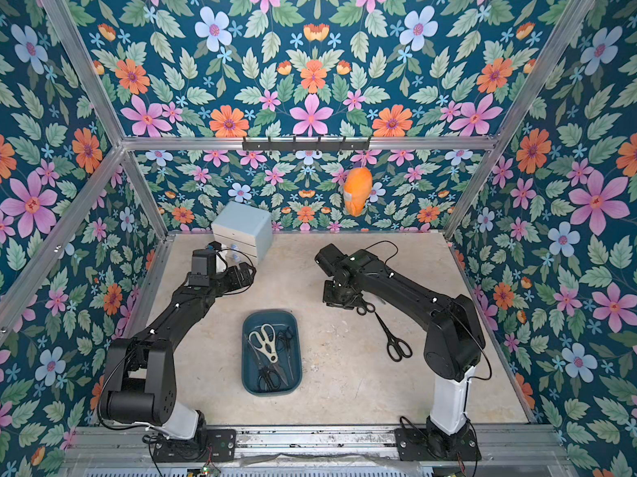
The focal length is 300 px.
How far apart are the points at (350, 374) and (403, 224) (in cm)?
67.9
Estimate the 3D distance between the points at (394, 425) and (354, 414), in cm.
10.5
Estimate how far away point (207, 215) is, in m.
1.200
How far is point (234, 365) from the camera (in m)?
0.889
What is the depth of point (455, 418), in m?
0.609
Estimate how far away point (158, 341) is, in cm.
48.0
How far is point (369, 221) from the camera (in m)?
1.229
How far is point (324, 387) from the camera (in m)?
0.848
